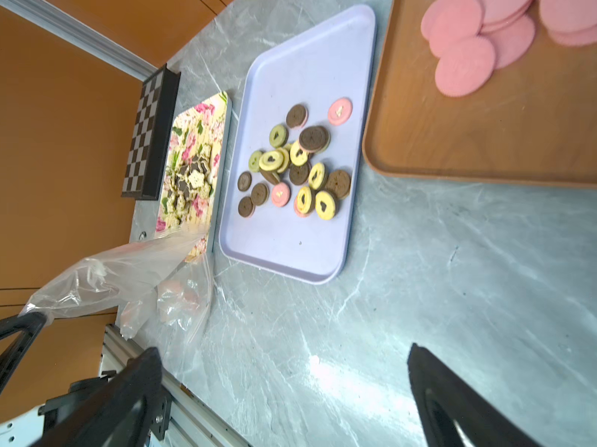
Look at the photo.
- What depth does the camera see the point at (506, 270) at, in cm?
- 19.5 cm
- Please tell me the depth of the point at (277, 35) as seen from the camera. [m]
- 0.401 m
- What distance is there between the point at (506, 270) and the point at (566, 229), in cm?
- 4.2 cm
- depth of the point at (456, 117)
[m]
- 0.227 m
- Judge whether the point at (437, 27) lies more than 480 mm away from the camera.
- Nope
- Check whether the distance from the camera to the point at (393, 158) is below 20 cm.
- Nope
